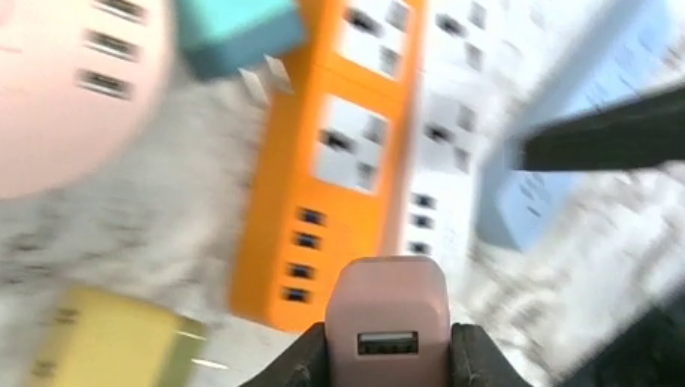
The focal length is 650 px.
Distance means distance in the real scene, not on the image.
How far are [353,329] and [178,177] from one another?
14.5cm

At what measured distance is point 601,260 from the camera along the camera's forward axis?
47.0 cm

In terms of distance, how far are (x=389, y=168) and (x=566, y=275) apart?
0.22m

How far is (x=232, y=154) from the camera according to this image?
0.884 ft

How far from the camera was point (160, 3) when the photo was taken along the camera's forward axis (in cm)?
21.9

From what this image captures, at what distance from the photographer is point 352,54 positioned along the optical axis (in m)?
0.27

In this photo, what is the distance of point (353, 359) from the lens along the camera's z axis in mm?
130

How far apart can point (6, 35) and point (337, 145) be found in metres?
0.12

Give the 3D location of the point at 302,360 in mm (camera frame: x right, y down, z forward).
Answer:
(-7, 30, 117)

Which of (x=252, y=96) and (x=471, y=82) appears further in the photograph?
(x=471, y=82)

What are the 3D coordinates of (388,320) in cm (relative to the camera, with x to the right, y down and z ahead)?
(0.9, 2.6, 13.0)

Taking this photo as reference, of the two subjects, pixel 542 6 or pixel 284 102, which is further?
pixel 542 6

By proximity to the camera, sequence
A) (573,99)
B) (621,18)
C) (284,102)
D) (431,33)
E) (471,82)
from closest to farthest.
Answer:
1. (284,102)
2. (431,33)
3. (471,82)
4. (573,99)
5. (621,18)

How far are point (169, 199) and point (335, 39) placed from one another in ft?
0.29

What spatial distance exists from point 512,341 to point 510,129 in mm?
135

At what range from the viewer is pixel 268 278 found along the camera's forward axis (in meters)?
0.25

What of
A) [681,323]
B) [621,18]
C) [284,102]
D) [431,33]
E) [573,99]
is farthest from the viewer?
[681,323]

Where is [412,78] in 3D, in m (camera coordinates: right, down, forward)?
(0.031, -0.050, 0.289)

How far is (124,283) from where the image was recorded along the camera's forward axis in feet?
0.81

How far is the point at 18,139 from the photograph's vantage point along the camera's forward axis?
0.20 meters

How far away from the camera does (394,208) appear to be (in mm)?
294

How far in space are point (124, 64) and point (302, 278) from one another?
0.328ft

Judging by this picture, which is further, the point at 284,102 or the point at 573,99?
the point at 573,99
